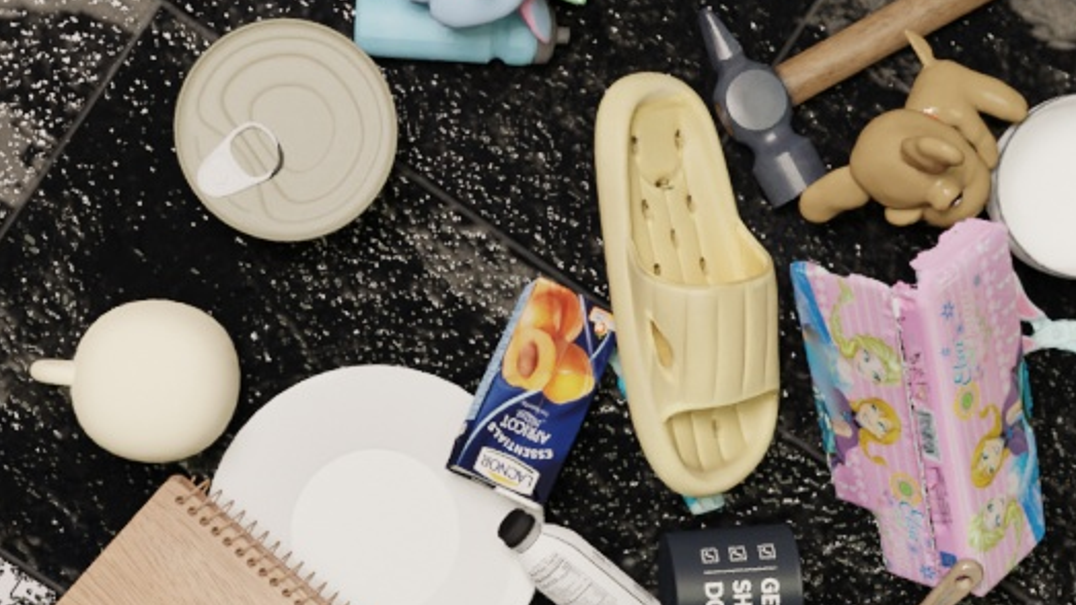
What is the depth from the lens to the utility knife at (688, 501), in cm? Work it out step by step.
Edges: (607, 363), (715, 513)
Actual span across the line of sight: about 11.6 cm
Apparent span = sqrt((715 - 607)^2 + (513 - 363)^2) = 185 px
Focal length: about 1890 px
Depth = focal length * actual span / apparent span = 1890 * 11.6 / 185 = 118.5 cm
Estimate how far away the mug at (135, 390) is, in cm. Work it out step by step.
Edges: (29, 374), (240, 374)
Actual span across the line of sight: about 12.4 cm
Apparent span = 240 - 29 = 211 px
Depth = focal length * actual span / apparent span = 1890 * 12.4 / 211 = 111.1 cm
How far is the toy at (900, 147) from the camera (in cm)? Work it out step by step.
Edges: (923, 35), (804, 218)
Actual span across the line of sight: about 13.0 cm
Apparent span = sqrt((923 - 804)^2 + (218 - 35)^2) = 218 px
Depth = focal length * actual span / apparent span = 1890 * 13.0 / 218 = 112.7 cm
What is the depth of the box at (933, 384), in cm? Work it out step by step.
Edges: (920, 253), (990, 591)
Actual span across the line of sight: about 21.1 cm
Apparent span = sqrt((990 - 920)^2 + (591 - 253)^2) = 345 px
Depth = focal length * actual span / apparent span = 1890 * 21.1 / 345 = 115.6 cm
